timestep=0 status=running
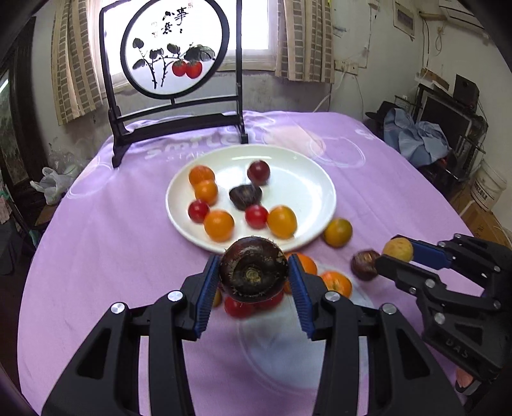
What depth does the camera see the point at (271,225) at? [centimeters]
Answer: about 23.5 cm
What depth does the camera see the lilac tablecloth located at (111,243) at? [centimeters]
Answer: about 23.9 cm
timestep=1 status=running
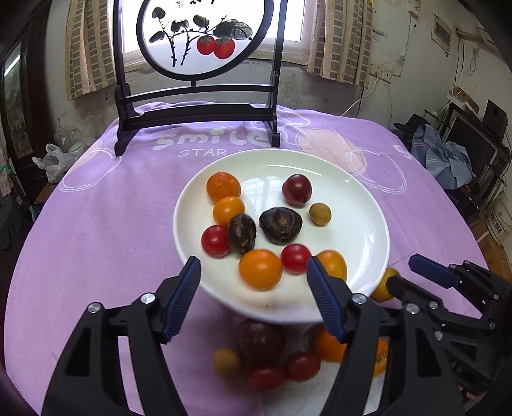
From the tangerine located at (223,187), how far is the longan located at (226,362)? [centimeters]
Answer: about 18.3 cm
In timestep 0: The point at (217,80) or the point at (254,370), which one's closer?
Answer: the point at (254,370)
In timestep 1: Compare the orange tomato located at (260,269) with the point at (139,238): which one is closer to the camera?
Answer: the orange tomato located at (260,269)
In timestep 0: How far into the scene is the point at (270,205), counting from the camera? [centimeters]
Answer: about 29.5 cm
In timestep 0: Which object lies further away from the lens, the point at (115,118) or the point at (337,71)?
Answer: the point at (337,71)
